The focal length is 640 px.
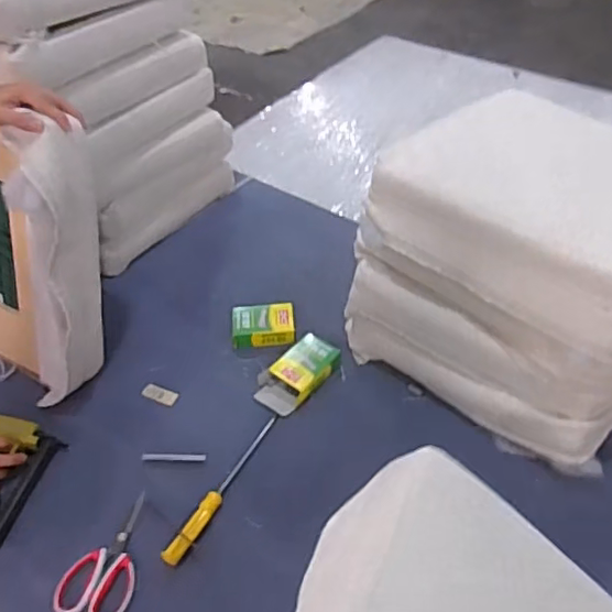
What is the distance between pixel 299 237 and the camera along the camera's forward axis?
1428 mm

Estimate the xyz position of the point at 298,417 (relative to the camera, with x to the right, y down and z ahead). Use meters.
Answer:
(-0.012, 0.190, 1.084)

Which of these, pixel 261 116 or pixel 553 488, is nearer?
pixel 553 488

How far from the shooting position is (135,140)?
4.209 ft

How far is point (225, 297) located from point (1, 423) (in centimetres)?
47.2

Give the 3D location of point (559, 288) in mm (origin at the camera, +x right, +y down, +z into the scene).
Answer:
(342, -23, 861)

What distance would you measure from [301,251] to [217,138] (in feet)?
1.11

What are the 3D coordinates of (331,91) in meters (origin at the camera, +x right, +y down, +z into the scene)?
(0.097, -0.805, 2.401)

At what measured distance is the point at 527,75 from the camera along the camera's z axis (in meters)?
2.48

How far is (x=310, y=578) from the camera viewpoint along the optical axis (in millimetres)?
603

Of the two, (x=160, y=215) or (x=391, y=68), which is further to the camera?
(x=391, y=68)

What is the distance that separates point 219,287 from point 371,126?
1069 millimetres

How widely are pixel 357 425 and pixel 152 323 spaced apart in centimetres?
45.7

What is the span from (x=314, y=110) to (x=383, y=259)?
1.43m

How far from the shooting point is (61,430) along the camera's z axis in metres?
1.06

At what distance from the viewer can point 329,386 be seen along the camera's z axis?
1.13 metres

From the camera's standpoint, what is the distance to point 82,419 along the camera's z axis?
1.08 m

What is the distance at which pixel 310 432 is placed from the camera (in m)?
1.06

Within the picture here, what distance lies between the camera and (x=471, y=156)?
39.68 inches

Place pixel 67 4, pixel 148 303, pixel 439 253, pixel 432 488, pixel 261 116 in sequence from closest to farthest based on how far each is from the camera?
1. pixel 432 488
2. pixel 439 253
3. pixel 67 4
4. pixel 148 303
5. pixel 261 116

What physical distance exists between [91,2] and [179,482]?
82.4cm

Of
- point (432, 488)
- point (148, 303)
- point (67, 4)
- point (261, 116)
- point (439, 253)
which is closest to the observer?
point (432, 488)
